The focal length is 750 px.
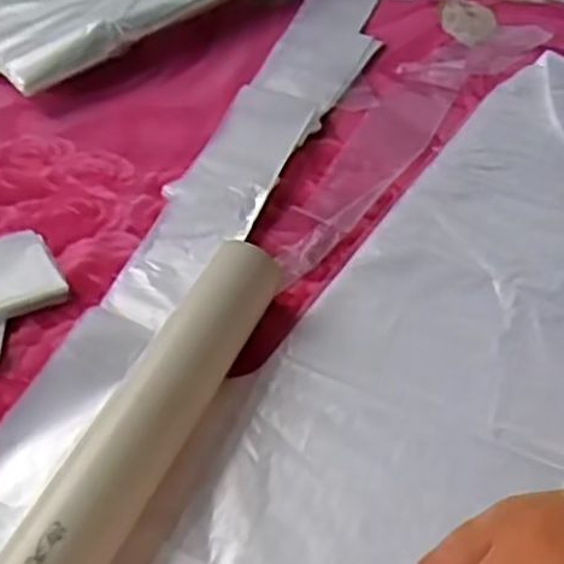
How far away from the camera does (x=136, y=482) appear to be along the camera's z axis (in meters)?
0.310

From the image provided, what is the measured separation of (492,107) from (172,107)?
0.219 metres

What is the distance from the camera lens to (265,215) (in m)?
0.455

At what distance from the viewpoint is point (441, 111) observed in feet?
1.690

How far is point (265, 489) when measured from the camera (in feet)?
1.107

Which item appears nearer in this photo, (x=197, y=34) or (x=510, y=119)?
(x=510, y=119)

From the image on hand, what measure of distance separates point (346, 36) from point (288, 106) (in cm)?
10.4

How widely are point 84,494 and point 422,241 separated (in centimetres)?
23.2

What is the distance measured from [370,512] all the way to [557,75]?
0.342 m

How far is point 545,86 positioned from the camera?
50.7 cm

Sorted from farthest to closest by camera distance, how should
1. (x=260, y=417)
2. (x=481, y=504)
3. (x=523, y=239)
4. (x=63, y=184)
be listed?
(x=63, y=184), (x=523, y=239), (x=260, y=417), (x=481, y=504)

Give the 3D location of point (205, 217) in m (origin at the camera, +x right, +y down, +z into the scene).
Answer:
(-0.045, -0.038, 0.449)

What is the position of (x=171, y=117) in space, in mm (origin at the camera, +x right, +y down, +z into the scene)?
(-74, -111, 520)

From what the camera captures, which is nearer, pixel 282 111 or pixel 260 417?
pixel 260 417

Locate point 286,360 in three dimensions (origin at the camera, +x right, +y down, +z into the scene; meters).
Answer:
(0.002, 0.040, 0.381)

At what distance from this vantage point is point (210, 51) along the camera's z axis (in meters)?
0.575

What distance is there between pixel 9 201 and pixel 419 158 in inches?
10.17

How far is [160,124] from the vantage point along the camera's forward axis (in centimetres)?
51.3

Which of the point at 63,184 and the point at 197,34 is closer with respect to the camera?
the point at 63,184

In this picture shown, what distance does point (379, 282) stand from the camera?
0.411 m

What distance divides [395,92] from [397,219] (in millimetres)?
130

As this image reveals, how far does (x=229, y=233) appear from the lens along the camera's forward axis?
444 mm

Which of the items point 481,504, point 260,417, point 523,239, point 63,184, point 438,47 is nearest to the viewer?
point 481,504
